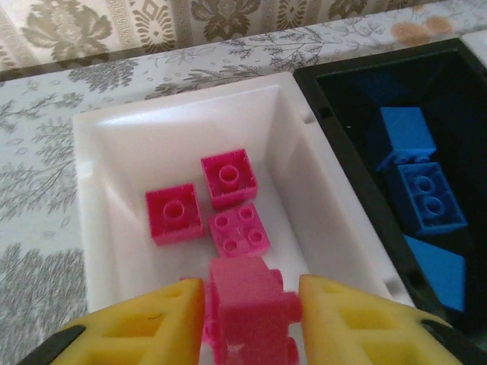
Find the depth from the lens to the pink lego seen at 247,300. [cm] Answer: approx. 7.6 centimeters
